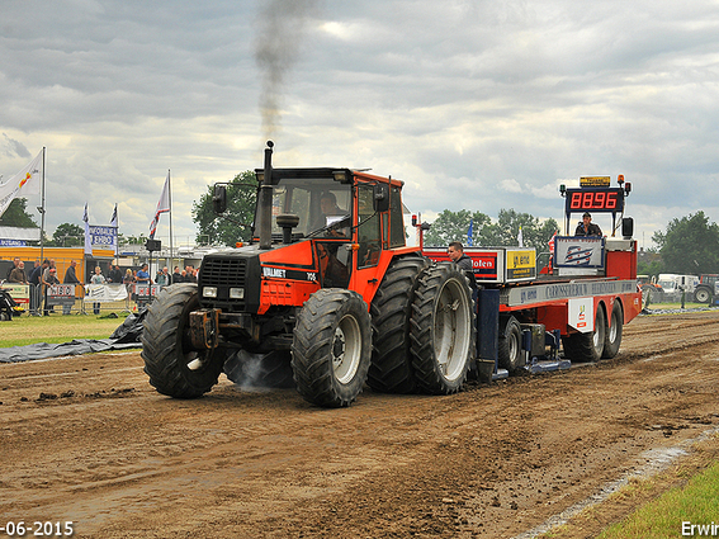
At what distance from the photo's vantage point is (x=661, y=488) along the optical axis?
5.88m

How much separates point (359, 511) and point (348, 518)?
16 cm

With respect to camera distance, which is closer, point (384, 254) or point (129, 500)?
point (129, 500)

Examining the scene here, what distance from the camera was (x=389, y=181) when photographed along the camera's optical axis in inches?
414

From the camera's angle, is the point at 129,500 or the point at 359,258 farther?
the point at 359,258

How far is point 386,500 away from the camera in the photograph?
5478mm

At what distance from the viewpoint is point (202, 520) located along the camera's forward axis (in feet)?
16.2

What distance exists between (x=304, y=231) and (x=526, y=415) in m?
3.39

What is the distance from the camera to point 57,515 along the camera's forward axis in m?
4.95

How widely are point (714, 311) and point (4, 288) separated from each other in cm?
3229

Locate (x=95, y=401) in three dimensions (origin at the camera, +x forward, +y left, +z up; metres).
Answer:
(9.46, 3.09, -1.54)

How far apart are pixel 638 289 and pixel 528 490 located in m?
13.8

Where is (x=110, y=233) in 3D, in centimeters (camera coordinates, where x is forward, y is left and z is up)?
(3926, 1208, 173)

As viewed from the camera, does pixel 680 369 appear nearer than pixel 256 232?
No

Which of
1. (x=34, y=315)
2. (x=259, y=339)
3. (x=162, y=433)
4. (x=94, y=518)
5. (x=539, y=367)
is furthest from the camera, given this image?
(x=34, y=315)

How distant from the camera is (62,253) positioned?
3937 centimetres

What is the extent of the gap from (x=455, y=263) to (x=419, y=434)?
488 cm

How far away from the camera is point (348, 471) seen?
623 centimetres

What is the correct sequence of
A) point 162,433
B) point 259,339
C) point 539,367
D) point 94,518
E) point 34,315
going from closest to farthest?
point 94,518 → point 162,433 → point 259,339 → point 539,367 → point 34,315

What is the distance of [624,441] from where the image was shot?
7565 millimetres

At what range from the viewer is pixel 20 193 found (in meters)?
27.6

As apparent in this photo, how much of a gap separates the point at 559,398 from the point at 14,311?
63.8ft

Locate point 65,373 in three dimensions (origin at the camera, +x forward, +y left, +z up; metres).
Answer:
(12.33, 4.49, -1.59)
